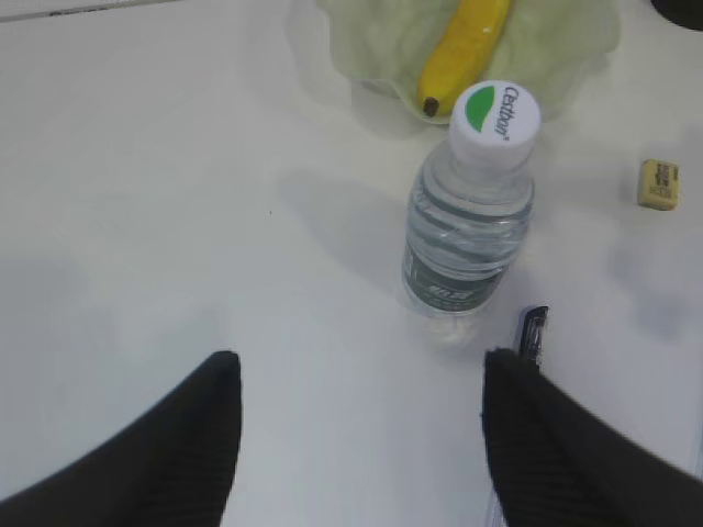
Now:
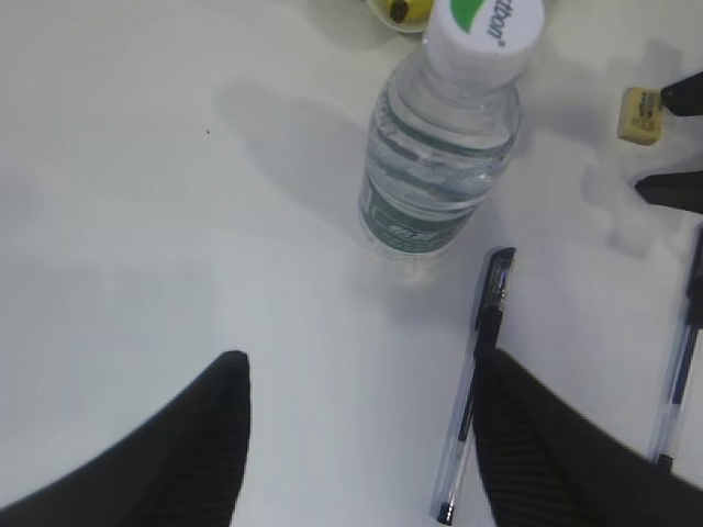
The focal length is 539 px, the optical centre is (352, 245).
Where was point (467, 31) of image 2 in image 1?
[478, 130]
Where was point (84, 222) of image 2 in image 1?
[169, 291]
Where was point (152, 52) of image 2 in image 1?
[226, 149]
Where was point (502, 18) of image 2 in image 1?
[506, 119]
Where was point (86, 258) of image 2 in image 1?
[170, 322]
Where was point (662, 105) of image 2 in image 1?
[677, 175]
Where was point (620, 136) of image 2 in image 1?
[639, 203]
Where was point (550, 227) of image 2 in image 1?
[580, 288]
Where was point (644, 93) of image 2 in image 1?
[659, 165]
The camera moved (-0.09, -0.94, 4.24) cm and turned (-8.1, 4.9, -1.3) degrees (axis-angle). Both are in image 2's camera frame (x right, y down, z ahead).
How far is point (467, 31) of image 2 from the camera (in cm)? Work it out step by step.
In image 1: (478, 130)
Lens distortion: small
With the camera's turn undone = (478, 130) rotated by (8.1, -4.9, 1.3) degrees = (438, 52)
Shift in x = 438 - 467 = -29 px
Pixels from centre = 438 - 352 = 86 px
Depth = (focal length · move right - pixels from centre · move ahead) / shift = (539 · (-0.09) - 86 · 4.24) / (-29) = (-48.51 - 364.64) / (-29) = -413.15 / (-29) = 14.2 cm
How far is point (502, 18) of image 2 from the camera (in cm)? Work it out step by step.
In image 1: (506, 119)
Lens distortion: small
With the camera's turn undone = (506, 119) rotated by (8.1, -4.9, 1.3) degrees = (466, 42)
Shift in x = 466 - 502 = -36 px
Pixels from centre = 466 - 352 = 114 px
Depth = (focal length · move right - pixels from centre · move ahead) / shift = (539 · (-0.09) - 114 · 4.24) / (-36) = (-48.51 - 483.36) / (-36) = -531.87 / (-36) = 14.8 cm
